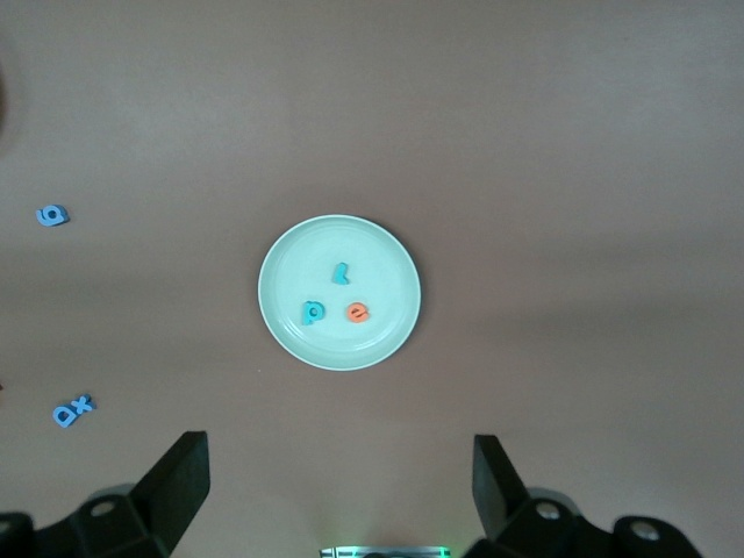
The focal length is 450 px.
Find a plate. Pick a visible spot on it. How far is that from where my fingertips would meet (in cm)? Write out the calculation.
Where the fingertips would meet: pixel (345, 444), depth: about 16.4 cm
Plate: pixel (384, 262), depth: about 55.4 cm
Ahead = object depth - fingertip depth = 55.4 - 16.4 = 39.0 cm
Right of the fingertips: about 2.2 cm
Down from the fingertips: about -8.3 cm
Straight-line distance = sqrt(ahead^2 + right^2 + down^2) = sqrt(39.0^2 + 2.2^2 + (-8.3)^2) = 39.9 cm
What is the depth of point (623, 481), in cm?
62.2
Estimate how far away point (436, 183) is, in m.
0.531
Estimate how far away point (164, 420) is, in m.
0.642
